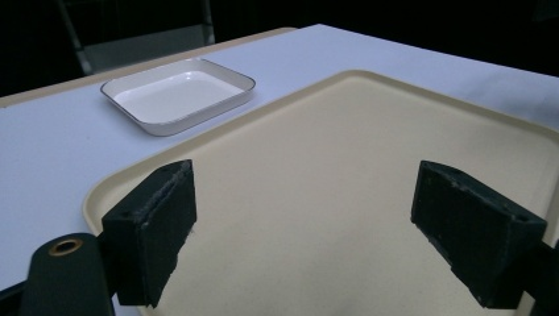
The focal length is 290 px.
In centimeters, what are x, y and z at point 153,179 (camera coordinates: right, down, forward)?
(-3.4, 0.6, 7.8)

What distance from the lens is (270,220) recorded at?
21.2cm

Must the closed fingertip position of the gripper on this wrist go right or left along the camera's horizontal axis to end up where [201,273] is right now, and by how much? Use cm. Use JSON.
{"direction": "left", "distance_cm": 5.9}

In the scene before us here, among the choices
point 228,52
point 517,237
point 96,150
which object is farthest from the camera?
point 228,52

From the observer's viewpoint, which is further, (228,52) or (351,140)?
(228,52)

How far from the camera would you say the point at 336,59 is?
19.05 inches

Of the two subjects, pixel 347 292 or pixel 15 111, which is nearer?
pixel 347 292

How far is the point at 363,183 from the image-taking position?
24.6cm

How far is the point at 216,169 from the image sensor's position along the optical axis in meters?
0.26

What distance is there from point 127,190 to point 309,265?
0.516 feet

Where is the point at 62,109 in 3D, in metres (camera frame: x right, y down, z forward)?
(-0.261, -0.058, 0.341)

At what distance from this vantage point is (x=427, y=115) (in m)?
0.34

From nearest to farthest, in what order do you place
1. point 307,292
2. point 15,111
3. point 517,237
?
1. point 517,237
2. point 307,292
3. point 15,111

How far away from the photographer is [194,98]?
1.214ft

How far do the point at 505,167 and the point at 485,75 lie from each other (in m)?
0.24

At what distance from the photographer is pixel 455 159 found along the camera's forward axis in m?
0.27

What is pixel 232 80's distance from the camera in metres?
0.39

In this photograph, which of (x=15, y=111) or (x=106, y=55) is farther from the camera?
(x=106, y=55)

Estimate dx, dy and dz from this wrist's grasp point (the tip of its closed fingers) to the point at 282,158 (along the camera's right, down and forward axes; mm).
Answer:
(-7, -7, 156)

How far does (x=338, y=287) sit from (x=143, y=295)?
13.7 centimetres

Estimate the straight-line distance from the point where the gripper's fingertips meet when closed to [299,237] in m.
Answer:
0.10

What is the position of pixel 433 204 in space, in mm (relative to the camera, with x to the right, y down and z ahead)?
(42, 13, 77)

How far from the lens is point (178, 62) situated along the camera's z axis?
419 millimetres

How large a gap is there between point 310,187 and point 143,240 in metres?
0.19

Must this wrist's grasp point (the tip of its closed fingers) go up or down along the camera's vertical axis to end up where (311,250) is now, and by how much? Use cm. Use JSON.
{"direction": "down", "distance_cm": 5.5}

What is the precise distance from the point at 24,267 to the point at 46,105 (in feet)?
0.80

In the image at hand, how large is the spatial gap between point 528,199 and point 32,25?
1776 mm
